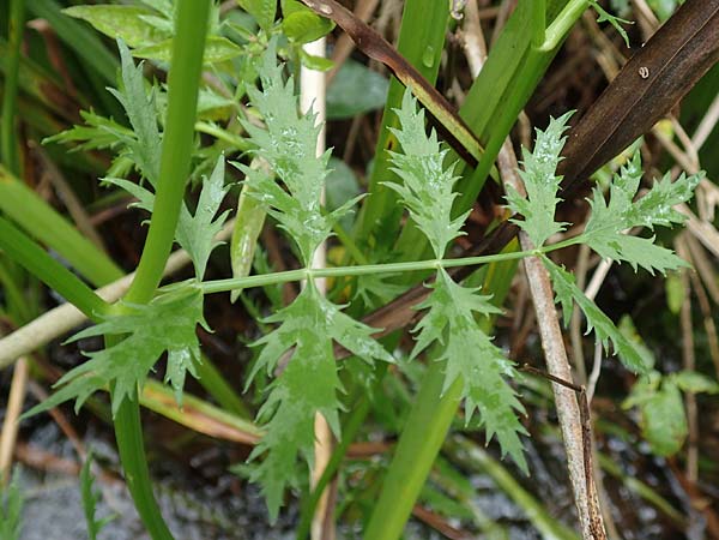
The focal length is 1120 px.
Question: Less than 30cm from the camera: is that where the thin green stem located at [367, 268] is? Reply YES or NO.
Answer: YES

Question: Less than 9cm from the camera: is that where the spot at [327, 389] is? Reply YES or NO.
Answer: NO

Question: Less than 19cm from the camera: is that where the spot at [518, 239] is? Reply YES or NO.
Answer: NO

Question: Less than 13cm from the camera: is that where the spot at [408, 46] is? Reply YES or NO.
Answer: NO

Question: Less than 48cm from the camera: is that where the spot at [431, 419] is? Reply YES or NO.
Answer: YES

